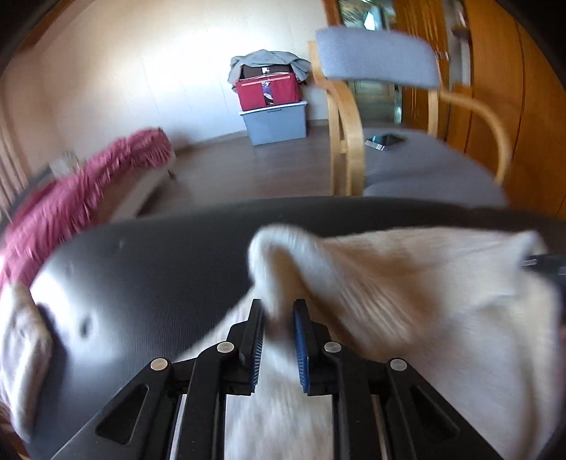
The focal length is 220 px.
which one closer to camera, the spot at pixel x=257, y=401 or the spot at pixel x=152, y=90? Reply in plain English. That's the spot at pixel x=257, y=401.
Quick one: depth of the spot at pixel x=130, y=208? Reply in plain English. Around 107.6 cm.
Find the depth of the spot at pixel x=223, y=323. Reply in plain English. Its depth is about 15.9 cm.
